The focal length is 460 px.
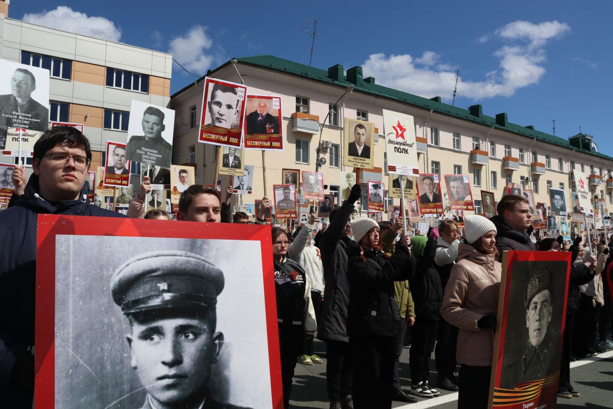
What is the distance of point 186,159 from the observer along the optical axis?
34.1 metres

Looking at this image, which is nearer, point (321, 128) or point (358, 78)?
point (321, 128)

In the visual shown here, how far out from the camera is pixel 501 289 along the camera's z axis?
3.24 metres

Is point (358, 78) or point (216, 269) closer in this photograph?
point (216, 269)

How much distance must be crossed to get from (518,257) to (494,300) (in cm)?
40

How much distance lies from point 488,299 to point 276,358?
6.50 ft

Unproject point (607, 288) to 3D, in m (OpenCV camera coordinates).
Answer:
(5.93, 1.65, 9.11)

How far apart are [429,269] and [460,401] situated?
2588 millimetres

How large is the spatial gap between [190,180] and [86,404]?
15.8m

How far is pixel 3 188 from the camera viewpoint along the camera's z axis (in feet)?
42.9

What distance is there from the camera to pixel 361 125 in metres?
9.34

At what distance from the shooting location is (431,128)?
130 ft

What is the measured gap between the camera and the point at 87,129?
102ft

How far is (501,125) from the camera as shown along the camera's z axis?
4953cm

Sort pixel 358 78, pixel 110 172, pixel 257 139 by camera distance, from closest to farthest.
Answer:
pixel 257 139
pixel 110 172
pixel 358 78

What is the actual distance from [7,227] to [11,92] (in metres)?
5.29

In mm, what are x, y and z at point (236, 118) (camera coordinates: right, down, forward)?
(-1205, -1477, 7941)

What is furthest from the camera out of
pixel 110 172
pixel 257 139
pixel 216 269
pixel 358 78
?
pixel 358 78

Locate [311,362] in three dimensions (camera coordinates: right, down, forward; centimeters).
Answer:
(8, 236, 690)

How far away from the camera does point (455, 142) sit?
41.4 m

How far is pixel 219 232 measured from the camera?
2213 mm

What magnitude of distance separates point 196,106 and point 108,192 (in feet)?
54.6

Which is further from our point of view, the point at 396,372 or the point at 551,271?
the point at 396,372
